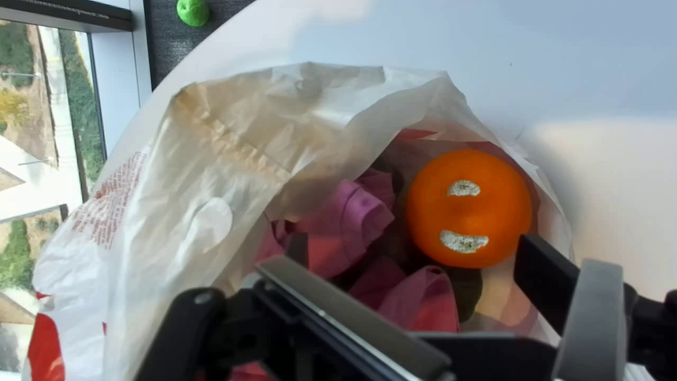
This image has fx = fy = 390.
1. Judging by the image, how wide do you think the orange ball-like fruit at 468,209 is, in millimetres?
73
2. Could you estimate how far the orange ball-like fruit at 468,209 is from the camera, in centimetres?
22
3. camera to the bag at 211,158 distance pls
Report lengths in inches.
7
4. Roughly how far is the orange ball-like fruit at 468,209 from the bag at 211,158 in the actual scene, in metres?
0.14
